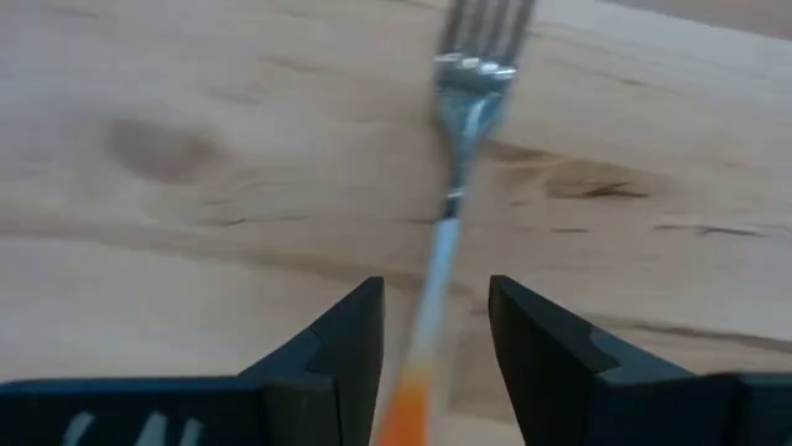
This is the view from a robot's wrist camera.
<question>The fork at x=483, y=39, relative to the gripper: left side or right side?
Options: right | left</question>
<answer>right</answer>
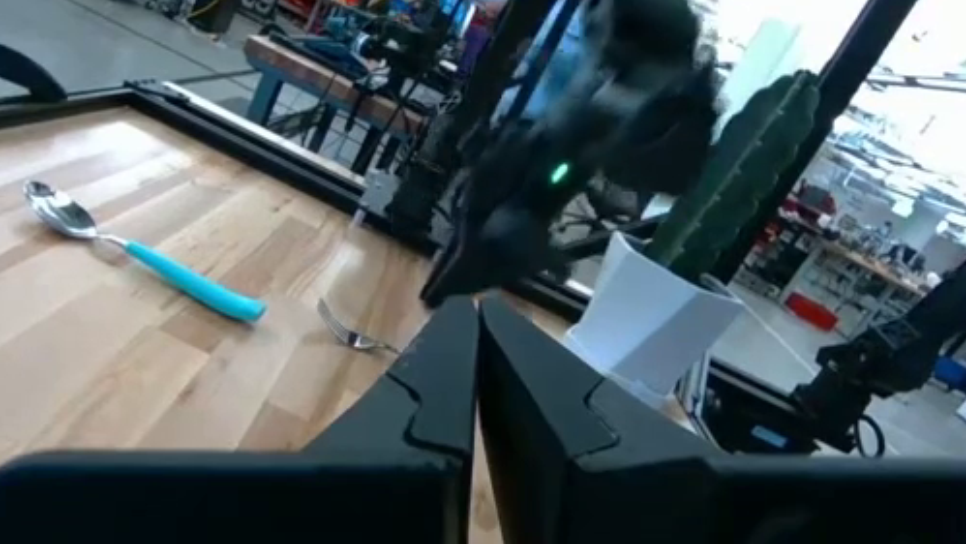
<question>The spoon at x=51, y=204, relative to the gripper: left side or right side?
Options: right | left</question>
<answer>left</answer>
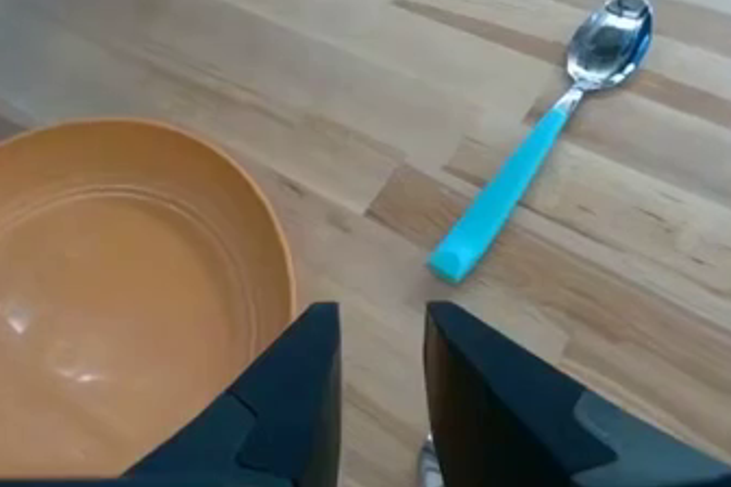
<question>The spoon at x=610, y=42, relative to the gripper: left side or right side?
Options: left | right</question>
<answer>right</answer>
